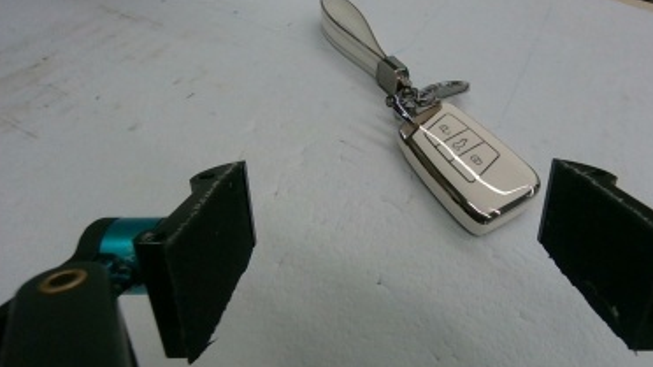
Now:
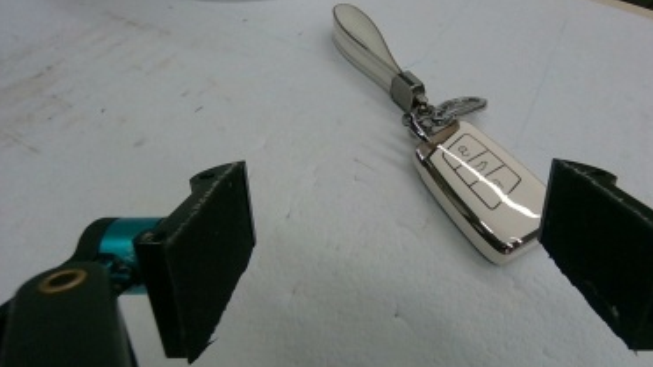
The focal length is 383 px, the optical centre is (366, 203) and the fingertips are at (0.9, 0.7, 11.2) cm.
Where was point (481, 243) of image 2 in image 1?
[462, 215]
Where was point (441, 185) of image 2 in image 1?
[423, 162]
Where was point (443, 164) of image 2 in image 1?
[425, 142]
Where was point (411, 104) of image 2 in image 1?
[396, 88]
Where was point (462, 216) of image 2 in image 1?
[444, 191]
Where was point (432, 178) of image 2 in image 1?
[415, 156]
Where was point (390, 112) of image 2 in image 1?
[375, 96]
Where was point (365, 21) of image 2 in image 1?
[353, 11]
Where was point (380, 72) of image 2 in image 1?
[365, 58]
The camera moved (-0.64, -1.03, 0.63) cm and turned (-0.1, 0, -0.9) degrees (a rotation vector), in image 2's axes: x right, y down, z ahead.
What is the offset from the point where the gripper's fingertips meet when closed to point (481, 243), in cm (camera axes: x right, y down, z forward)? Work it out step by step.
In image 1: (462, 215)
Lens distortion: small
Without the rotation = (462, 215) rotated by (0.1, 0, 0.9) degrees = (462, 216)
Parallax in y = 216 - 243 = -27 px
Pixels from centre = 216 - 203 = 13 px
Depth = (focal length * move down - pixels from centre * move ahead) / parallax = (383 * (-1.03) - 13 * 0.63) / (-27) = (-394.49 - 8.19) / (-27) = -402.68 / (-27) = 14.9 cm
Right of the camera = (x - centre x) * depth / focal length = (481 - 366) * 14.9 / 383 = 4.5 cm
Down from the camera = (y - centre y) * depth / focal length = (243 - 203) * 14.9 / 383 = 1.6 cm
From the fingertips = (right, down, depth) - fingertips = (4.5, 1.6, 14.9) - (0.9, 0.7, 11.2) = (3.6, 0.9, 3.7) cm
Between the fingers? no
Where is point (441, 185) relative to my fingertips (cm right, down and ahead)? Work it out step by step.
In image 1: (423, 162)
Lens distortion: small
Without the rotation = (423, 162) rotated by (0.1, 0, 0.9) degrees = (424, 162)
Parallax in y = 162 - 185 = -23 px
Pixels from centre = 162 - 203 = -41 px
Depth = (focal length * move down - pixels from centre * move ahead) / parallax = (383 * (-1.03) - (-41) * 0.63) / (-23) = (-394.49 - (-25.83)) / (-23) = -368.66 / (-23) = 16.0 cm
Right of the camera = (x - centre x) * depth / focal length = (441 - 366) * 16.0 / 383 = 3.1 cm
Down from the camera = (y - centre y) * depth / focal length = (185 - 203) * 16.0 / 383 = -0.8 cm
From the fingertips = (right, down, depth) - fingertips = (3.1, -0.8, 16.0) - (0.9, 0.7, 11.2) = (2.2, -1.5, 4.8) cm
Between the fingers? no
